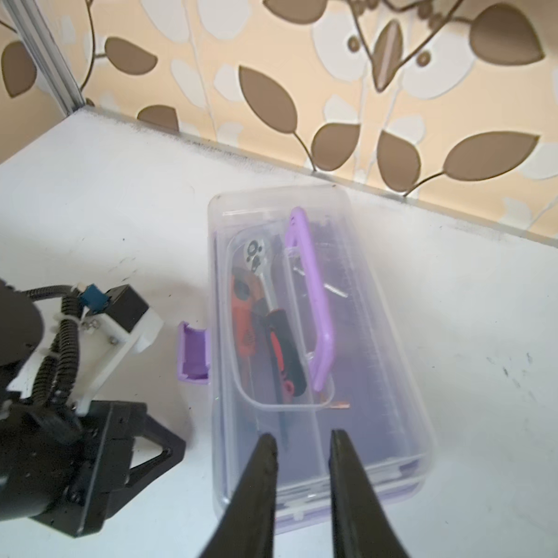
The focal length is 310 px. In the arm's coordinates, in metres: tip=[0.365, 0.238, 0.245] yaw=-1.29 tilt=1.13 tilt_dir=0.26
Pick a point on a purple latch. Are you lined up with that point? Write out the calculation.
Purple latch: at (193, 353)
Where the gripper would land if lowered vertically: (289, 503)
Gap right in the image ≈ -0.089 m
Gap up in the image ≈ 0.100 m
Image right, in the arm's axes = (cos(yaw), sin(yaw)) = (cos(-1.29), sin(-1.29)) = (0.277, -0.961)
Image up, in the arm's axes = (-sin(yaw), cos(yaw)) = (0.961, 0.277)
Move = gap right × image right + gap up × image up = -0.089 × (0.277, -0.961) + 0.100 × (0.961, 0.277) = (0.071, 0.113) m
Target = tip + move = (0.365, 0.238) + (0.071, 0.113) = (0.436, 0.351) m
Distance to move = √(0.071² + 0.113²) = 0.133 m
Lined up (within 0.02 m)? 0.133 ≥ 0.02, so no
